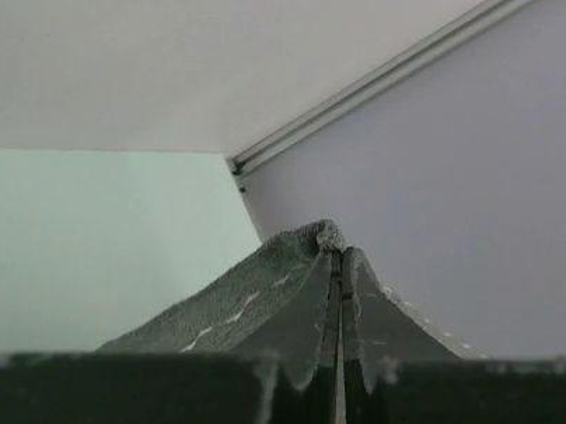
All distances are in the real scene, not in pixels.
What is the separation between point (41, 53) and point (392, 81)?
476mm

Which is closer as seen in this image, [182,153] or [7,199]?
[7,199]

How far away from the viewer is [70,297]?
527 millimetres

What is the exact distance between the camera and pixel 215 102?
64.2 centimetres

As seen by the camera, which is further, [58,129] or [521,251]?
[521,251]

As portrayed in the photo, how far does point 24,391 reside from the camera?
0.117 feet

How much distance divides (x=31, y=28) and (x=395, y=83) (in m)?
0.500

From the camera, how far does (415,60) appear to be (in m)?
0.735

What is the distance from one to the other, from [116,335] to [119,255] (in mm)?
86

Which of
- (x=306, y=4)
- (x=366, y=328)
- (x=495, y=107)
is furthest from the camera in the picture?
(x=495, y=107)

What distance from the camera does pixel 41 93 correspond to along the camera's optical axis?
0.476 meters

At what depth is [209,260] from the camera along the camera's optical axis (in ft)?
2.311

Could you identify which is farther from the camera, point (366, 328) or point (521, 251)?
point (521, 251)

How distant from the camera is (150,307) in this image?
1.956ft

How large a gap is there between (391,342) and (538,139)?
0.693 metres

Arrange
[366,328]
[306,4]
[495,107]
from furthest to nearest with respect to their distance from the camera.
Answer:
[495,107] > [306,4] > [366,328]

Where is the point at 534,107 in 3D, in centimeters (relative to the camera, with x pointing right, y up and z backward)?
(33.1, 14.0, -68.6)

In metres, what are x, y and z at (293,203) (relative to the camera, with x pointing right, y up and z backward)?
(0.018, 0.016, -0.863)

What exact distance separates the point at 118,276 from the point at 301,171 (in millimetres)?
359

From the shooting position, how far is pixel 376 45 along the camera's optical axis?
2.206ft

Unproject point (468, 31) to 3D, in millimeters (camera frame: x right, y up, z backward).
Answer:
(246, 242, -697)

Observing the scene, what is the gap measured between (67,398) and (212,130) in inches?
27.82

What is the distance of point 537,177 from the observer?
0.694 metres
